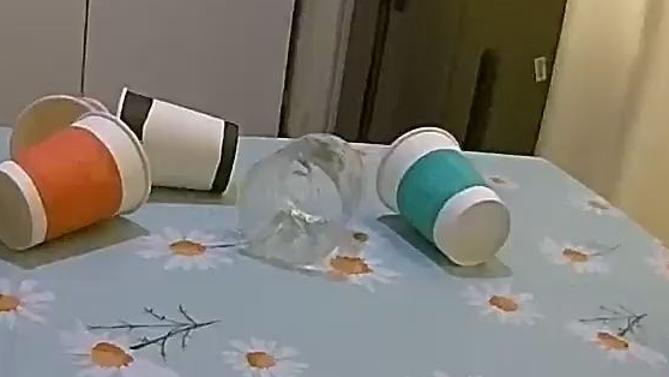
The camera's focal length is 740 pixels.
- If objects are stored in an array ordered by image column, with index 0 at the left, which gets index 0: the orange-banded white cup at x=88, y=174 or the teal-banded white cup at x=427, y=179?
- the orange-banded white cup
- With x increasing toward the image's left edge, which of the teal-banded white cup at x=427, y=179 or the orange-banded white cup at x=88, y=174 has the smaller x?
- the teal-banded white cup
